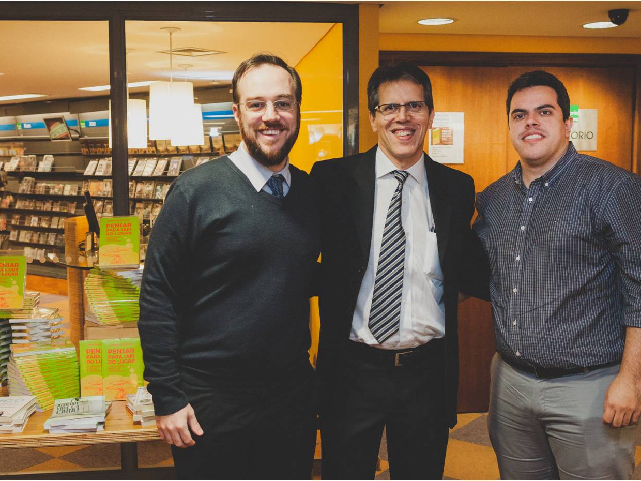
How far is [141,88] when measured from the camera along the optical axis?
139 inches

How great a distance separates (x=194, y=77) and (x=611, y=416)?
324 cm

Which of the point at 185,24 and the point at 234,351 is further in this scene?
the point at 185,24

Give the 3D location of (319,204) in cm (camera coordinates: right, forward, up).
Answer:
(0, 208, 13)

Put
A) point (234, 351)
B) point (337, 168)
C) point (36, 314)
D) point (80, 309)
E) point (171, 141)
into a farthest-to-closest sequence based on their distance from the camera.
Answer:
1. point (171, 141)
2. point (80, 309)
3. point (36, 314)
4. point (337, 168)
5. point (234, 351)

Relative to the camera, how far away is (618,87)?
441cm

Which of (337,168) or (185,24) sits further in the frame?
(185,24)

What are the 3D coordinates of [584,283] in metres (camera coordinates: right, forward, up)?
(0.88, 1.95, -0.14)

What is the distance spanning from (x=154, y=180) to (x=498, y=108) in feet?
8.58

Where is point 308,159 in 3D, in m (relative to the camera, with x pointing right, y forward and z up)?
(-0.08, 3.84, 0.54)

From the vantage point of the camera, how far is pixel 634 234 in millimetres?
1889

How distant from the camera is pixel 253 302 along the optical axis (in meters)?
1.79

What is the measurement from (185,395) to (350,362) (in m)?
0.59

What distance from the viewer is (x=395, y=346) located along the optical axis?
2017 mm

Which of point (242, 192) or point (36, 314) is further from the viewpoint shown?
point (36, 314)

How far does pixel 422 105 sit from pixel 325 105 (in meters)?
1.57

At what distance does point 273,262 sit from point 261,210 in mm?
167

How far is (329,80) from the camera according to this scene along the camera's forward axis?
3.51 metres

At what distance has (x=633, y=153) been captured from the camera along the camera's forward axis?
14.6 feet

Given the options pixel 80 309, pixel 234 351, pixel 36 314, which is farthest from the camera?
pixel 80 309

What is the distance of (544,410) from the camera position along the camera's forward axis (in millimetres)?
1976

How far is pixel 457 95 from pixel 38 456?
12.1 feet

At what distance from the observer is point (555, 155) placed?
2085 millimetres
